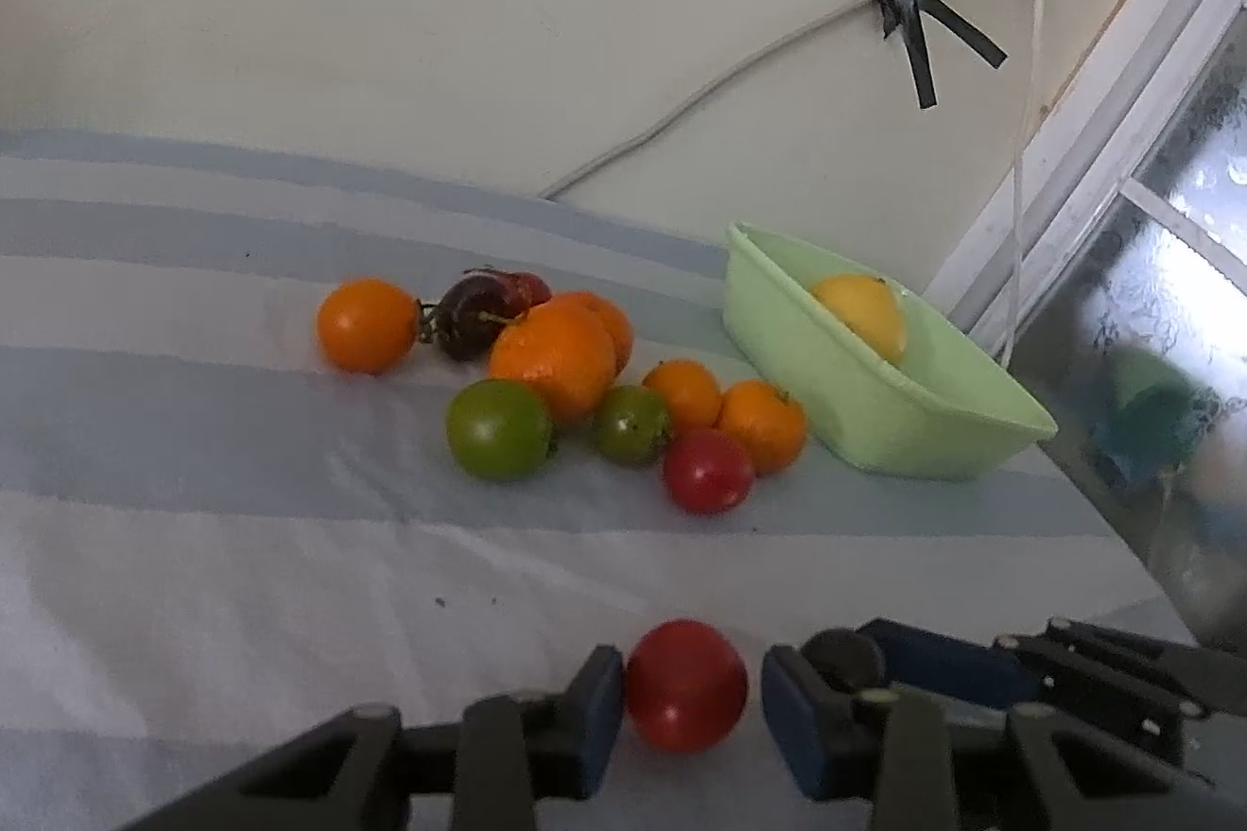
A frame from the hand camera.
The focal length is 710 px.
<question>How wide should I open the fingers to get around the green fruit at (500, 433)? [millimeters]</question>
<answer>Approx. 29 millimeters</answer>
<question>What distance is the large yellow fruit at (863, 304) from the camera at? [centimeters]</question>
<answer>Approx. 34.8 centimeters</answer>
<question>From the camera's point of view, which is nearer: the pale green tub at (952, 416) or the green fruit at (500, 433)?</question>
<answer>The green fruit</answer>
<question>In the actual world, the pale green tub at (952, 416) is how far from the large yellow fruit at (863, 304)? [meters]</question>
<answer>Approx. 0.090 meters</answer>
